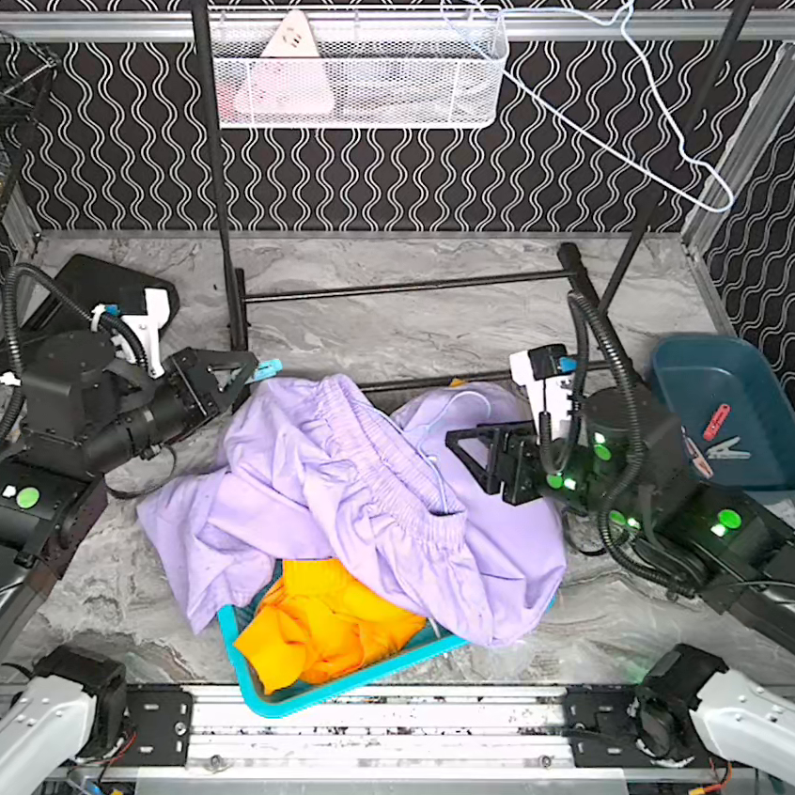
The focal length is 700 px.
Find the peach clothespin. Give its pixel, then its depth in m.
(699, 461), 0.943 m
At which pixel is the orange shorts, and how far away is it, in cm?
(317, 621), 78.5 cm
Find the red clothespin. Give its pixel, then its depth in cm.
(721, 413), 97.7 cm
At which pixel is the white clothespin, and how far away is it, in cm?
(724, 450), 95.9 cm
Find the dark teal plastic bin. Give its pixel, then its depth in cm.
(696, 377), 105.4 cm
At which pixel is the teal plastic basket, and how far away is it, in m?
(432, 649), 0.730 m
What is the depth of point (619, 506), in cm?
58.1
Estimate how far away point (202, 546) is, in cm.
75.8
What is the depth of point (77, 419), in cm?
52.1
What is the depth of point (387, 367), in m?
1.06
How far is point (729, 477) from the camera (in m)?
0.93
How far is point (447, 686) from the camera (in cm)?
79.4
